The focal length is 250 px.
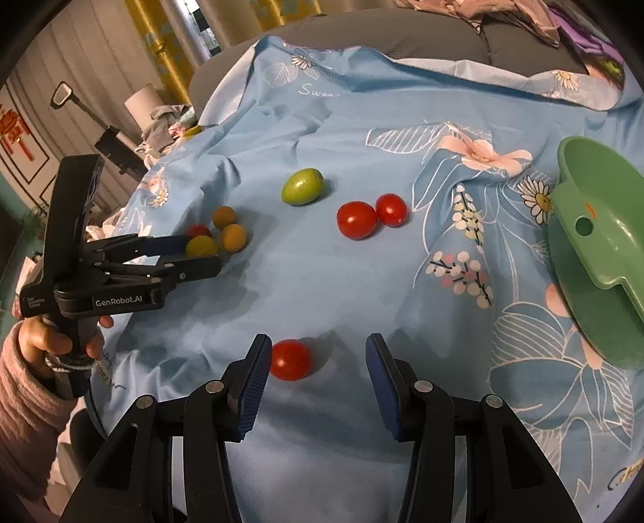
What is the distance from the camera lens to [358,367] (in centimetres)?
14.1

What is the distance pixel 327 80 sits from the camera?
40.4 centimetres

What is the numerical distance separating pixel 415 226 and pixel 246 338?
15.9cm

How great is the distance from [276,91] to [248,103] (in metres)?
0.076

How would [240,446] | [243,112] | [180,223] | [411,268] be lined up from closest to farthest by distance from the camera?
1. [240,446]
2. [411,268]
3. [180,223]
4. [243,112]

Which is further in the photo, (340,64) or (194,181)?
(340,64)

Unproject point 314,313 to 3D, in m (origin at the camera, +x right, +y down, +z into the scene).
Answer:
(-0.005, 0.027, 0.174)

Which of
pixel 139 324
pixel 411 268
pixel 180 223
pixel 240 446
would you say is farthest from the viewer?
pixel 180 223

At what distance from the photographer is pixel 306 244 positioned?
21.1cm

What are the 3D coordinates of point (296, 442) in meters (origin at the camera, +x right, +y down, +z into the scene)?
(-0.014, 0.095, 0.118)

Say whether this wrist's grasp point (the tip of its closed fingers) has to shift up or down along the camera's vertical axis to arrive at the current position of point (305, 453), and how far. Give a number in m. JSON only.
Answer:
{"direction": "down", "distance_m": 0.066}

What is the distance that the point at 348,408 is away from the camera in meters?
0.121

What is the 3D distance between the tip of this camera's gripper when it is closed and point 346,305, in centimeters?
4.7

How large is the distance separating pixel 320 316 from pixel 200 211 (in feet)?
0.645

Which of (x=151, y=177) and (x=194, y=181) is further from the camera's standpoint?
(x=151, y=177)

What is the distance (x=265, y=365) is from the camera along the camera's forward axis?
0.342ft

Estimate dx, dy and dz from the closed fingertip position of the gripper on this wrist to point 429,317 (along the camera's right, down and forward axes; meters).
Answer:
(0.061, -0.013, 0.002)

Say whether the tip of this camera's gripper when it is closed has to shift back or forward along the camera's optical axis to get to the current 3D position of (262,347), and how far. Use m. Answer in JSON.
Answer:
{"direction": "back", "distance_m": 0.024}

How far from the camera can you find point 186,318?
20.5 centimetres

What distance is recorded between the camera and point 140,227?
1.075ft

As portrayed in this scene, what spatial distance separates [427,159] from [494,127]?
6.03 inches

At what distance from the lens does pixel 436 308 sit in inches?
5.10

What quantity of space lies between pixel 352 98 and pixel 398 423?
0.489 meters

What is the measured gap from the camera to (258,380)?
3.58 inches

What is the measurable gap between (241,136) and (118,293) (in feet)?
1.273

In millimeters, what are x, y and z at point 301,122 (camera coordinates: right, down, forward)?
(-27, -217, 303)

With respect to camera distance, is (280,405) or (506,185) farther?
(506,185)
